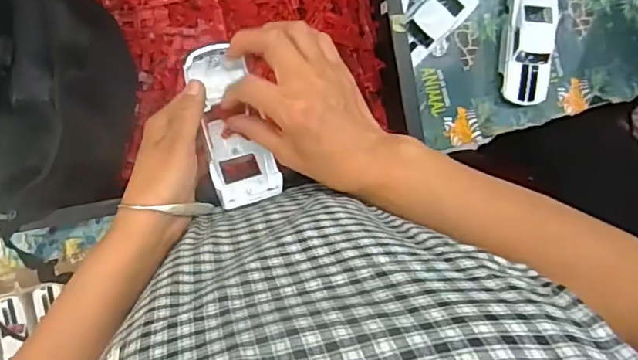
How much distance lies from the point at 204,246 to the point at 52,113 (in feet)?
0.855

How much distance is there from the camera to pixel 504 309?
0.801ft

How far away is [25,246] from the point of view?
63.0 cm

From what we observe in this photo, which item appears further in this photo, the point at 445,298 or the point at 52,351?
the point at 52,351

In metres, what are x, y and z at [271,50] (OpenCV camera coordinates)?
(-0.034, -0.091, 0.379)

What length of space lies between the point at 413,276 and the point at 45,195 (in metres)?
0.409

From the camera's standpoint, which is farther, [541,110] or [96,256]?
[541,110]

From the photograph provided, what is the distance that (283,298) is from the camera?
270mm

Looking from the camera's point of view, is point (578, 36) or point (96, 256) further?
point (578, 36)

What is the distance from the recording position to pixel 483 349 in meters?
0.223

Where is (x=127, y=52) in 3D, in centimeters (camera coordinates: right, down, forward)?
(-22.0, -14.5, 59.5)

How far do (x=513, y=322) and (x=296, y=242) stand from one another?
127 mm

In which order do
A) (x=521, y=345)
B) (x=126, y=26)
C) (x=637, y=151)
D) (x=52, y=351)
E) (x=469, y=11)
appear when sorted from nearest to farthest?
1. (x=521, y=345)
2. (x=52, y=351)
3. (x=126, y=26)
4. (x=469, y=11)
5. (x=637, y=151)

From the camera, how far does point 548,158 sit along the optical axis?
801 millimetres

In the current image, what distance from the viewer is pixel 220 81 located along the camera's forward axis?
1.449 ft

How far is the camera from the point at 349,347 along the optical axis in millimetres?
228

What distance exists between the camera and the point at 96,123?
21.70 inches

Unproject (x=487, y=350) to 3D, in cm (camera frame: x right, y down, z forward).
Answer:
(6.0, 6.2, 22.3)

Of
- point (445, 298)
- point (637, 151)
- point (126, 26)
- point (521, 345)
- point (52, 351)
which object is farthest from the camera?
point (637, 151)

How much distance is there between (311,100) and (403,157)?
0.259 ft

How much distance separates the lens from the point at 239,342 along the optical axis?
23.6cm

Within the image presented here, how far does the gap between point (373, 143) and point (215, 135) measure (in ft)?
0.448

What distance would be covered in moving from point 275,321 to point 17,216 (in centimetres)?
40.3
